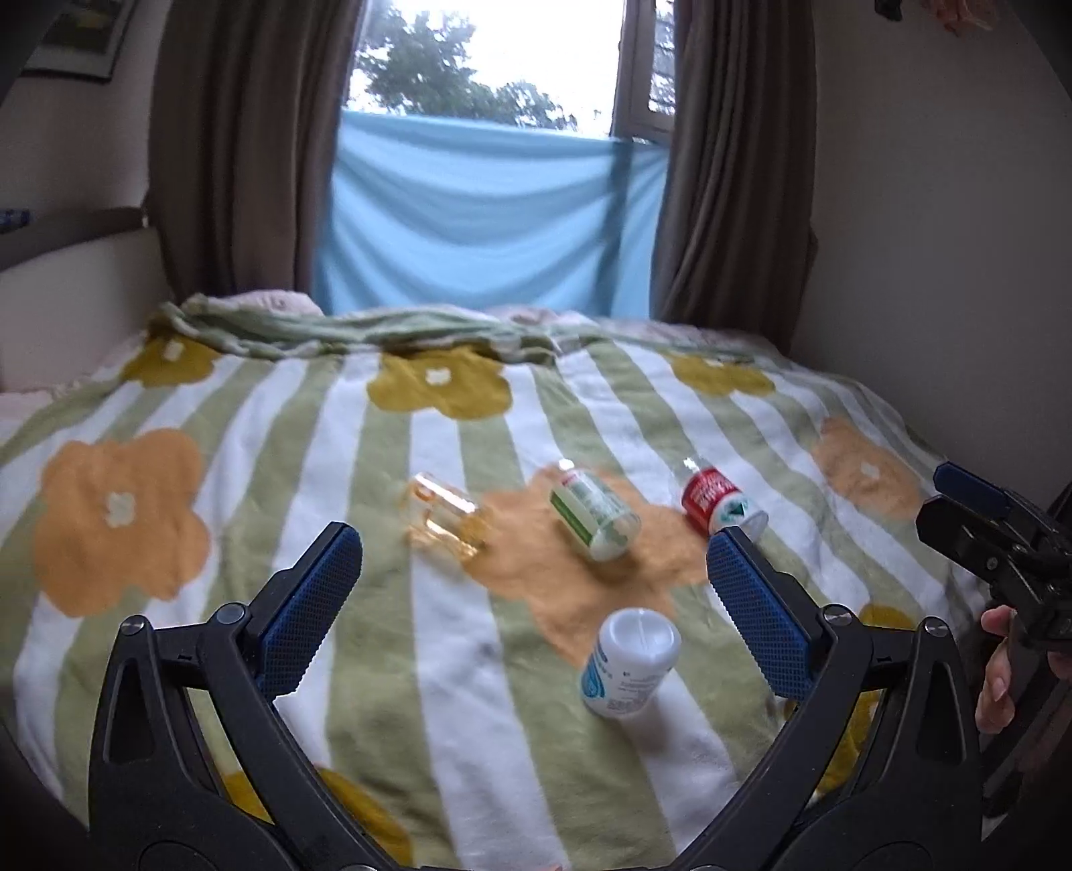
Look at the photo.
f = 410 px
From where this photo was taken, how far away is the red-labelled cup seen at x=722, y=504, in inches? 16
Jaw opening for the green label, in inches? 2
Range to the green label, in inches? 15
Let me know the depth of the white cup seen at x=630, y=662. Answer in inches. 9
